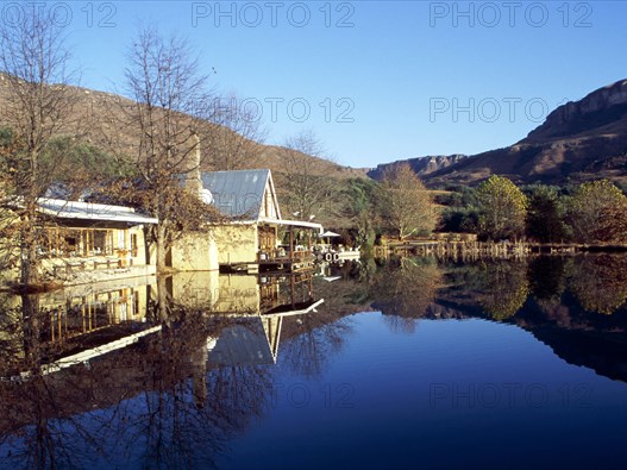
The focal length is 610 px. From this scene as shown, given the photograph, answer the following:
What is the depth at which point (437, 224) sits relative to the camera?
60.4 metres

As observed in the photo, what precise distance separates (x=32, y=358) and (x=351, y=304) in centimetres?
865

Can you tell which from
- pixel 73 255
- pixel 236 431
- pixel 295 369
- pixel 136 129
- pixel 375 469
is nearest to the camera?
pixel 375 469

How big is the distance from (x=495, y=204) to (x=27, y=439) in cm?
4792

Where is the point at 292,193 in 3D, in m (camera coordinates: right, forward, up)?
(-1.68, 47.89, 3.26)

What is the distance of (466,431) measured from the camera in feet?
17.9

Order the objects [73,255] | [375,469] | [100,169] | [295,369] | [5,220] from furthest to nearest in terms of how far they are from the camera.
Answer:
[100,169] → [73,255] → [5,220] → [295,369] → [375,469]

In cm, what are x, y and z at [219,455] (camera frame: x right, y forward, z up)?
(-76, 493, -177)

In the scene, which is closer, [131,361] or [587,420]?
[587,420]

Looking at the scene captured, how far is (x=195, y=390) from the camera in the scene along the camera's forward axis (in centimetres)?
674

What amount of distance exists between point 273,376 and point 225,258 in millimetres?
21500

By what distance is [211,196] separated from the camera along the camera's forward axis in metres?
29.7

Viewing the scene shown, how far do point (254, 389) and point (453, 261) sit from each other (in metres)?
31.7

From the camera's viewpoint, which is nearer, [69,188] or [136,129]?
[69,188]

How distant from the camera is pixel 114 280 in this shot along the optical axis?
22.8m

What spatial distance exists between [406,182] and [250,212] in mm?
27345

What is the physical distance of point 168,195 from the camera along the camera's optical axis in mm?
25058

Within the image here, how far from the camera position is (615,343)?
9.49 m

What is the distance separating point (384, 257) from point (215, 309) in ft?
103

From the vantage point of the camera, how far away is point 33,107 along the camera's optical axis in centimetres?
2020

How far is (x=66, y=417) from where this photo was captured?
590 centimetres

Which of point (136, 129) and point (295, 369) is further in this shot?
point (136, 129)

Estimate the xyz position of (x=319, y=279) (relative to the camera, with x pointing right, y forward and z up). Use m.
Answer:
(0.24, 24.28, -1.74)
